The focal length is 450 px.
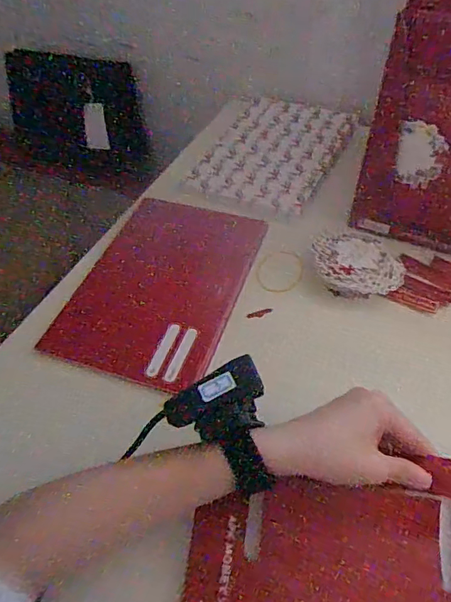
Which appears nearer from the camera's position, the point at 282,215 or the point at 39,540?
the point at 39,540

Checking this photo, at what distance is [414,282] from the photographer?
1.613 ft

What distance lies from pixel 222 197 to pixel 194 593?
0.437 m

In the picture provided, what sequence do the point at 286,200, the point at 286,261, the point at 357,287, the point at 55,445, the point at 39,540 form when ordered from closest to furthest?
1. the point at 39,540
2. the point at 55,445
3. the point at 357,287
4. the point at 286,261
5. the point at 286,200

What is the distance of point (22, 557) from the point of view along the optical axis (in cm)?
28.7

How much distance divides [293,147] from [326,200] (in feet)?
0.413

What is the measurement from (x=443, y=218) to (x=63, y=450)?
0.455m

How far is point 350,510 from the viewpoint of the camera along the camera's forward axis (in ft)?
1.079

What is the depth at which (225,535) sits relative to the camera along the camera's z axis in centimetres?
32.6

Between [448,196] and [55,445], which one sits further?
[448,196]

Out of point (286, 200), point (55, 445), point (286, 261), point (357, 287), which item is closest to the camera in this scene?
point (55, 445)

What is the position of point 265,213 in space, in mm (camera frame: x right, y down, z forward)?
(51, -112, 574)

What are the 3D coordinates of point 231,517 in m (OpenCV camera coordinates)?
(0.004, 0.159, 0.329)

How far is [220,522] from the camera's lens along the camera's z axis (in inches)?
12.92

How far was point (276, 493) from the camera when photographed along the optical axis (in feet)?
1.091

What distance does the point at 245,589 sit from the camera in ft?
1.028

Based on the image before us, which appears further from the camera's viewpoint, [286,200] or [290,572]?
[286,200]

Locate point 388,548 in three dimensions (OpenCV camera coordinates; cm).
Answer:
(11.6, 17.5, 31.7)

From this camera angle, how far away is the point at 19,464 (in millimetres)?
336

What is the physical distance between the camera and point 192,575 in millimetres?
317

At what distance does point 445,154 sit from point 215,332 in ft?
0.964

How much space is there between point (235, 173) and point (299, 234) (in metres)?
0.144
